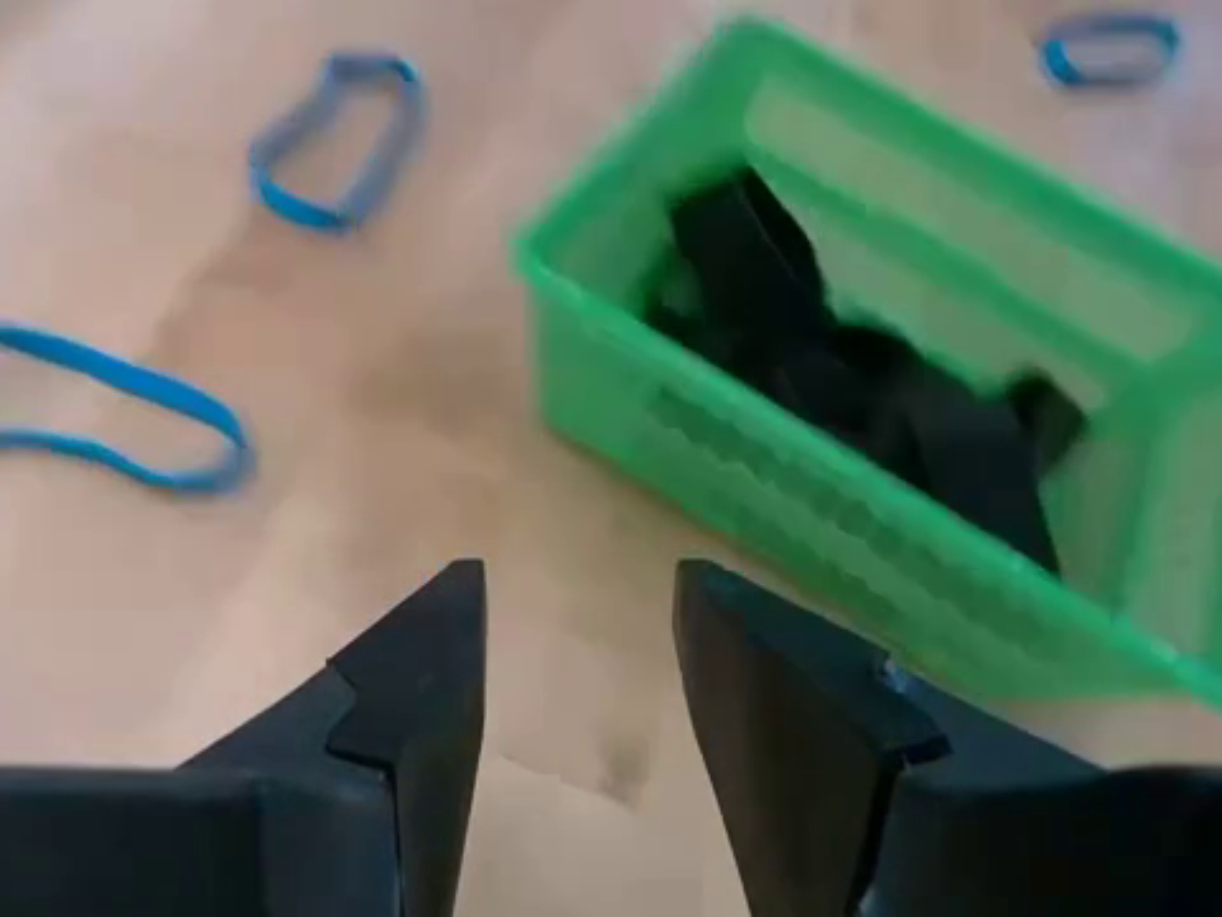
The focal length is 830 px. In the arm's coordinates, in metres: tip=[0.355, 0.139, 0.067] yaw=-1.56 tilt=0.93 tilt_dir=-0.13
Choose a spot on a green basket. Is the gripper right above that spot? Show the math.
Green basket: at (971, 253)
Going straight down, the gripper lands at: (497, 743)
Offset right in the picture ≈ 0.115 m
Offset up in the picture ≈ 0.116 m
Picture right, in the arm's axes = (cos(yaw), sin(yaw)) = (cos(-1.56), sin(-1.56)) = (0.011, -1.000)
Picture up, in the arm's axes = (-sin(yaw), cos(yaw)) = (1.000, 0.011)
Move = offset right × picture right + offset up × picture up = 0.115 × (0.011, -1.000) + 0.116 × (1.000, 0.011) = (0.117, -0.114) m
Target = tip + move = (0.355, 0.139) + (0.117, -0.114) = (0.472, 0.025) m
Length of the move = √(0.117² + (-0.114)²) = 0.163 m
Lined up (within 0.02 m)? 0.163 ≥ 0.02, so no
